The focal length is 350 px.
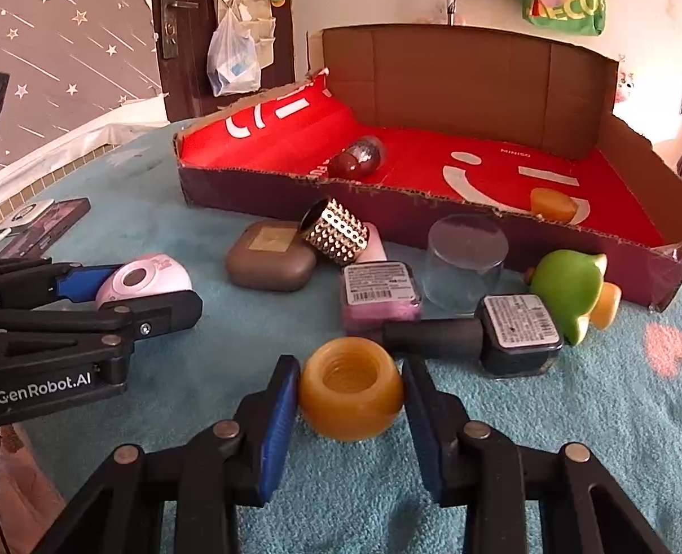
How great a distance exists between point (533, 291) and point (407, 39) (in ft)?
1.12

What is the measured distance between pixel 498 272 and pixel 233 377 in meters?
0.13

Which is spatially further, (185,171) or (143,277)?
(185,171)

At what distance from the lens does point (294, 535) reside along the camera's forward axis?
8.7 centimetres

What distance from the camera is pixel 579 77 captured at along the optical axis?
0.872 ft

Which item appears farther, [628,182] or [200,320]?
[628,182]

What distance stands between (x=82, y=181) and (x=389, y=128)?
43.6cm

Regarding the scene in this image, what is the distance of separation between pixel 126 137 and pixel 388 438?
876 millimetres

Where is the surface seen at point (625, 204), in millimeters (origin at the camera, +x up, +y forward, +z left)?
(58, 203, -227)

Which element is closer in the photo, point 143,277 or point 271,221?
point 143,277

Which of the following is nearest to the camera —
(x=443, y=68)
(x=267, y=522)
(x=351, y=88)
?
(x=267, y=522)

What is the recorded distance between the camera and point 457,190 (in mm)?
255

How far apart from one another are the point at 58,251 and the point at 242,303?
8.55 inches

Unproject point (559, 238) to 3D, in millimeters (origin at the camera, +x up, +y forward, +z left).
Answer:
(19, 146, -108)

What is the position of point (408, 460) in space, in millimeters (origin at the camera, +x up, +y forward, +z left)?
(-64, 107, -23)

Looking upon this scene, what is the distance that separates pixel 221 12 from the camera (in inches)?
33.44

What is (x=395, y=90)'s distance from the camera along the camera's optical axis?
381mm

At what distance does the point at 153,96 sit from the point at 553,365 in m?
0.97

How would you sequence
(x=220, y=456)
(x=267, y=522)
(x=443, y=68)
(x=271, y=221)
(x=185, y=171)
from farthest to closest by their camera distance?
1. (x=443, y=68)
2. (x=185, y=171)
3. (x=271, y=221)
4. (x=267, y=522)
5. (x=220, y=456)

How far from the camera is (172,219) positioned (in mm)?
254

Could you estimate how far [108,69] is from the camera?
55.9cm

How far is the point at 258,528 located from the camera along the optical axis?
0.09 metres

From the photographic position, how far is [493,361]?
0.12 m
